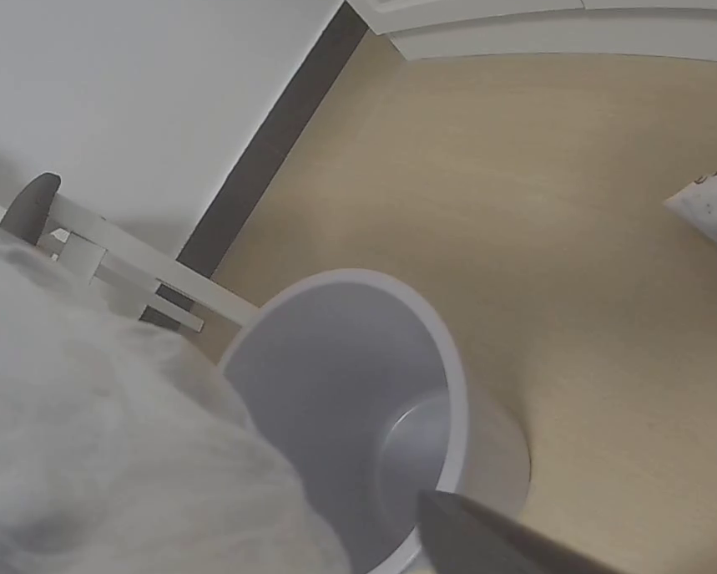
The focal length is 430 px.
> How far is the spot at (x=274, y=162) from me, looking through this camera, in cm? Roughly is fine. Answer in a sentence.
In this image, the depth of the spot at (x=274, y=162) is roughly 93 centimetres.
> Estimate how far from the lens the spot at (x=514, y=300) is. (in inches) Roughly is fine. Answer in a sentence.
The spot at (x=514, y=300) lies at roughly 19 inches from the camera.
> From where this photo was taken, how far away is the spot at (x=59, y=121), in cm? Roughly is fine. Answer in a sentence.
The camera is separated from the spot at (x=59, y=121) by 62 centimetres.
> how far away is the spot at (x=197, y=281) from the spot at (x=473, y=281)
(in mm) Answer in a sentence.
The direct distance between the spot at (x=473, y=281) and the spot at (x=197, y=281) works out to 327 millimetres.
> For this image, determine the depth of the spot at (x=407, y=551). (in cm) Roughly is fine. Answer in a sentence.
The distance between the lens and the spot at (x=407, y=551) is 19 centimetres.
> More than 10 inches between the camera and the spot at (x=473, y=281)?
Yes
